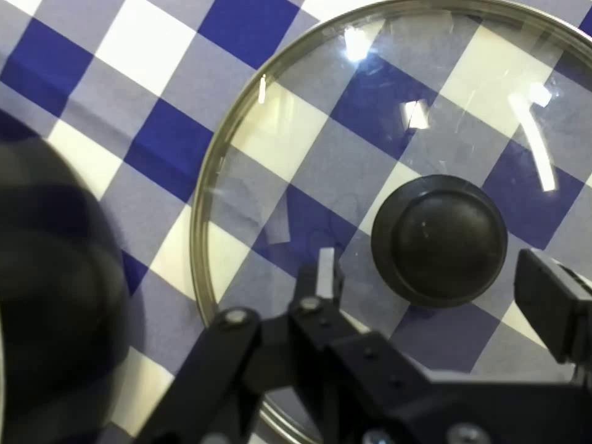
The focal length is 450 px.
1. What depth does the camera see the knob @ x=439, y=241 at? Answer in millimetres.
182 mm.
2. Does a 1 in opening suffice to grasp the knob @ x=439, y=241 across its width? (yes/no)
No.
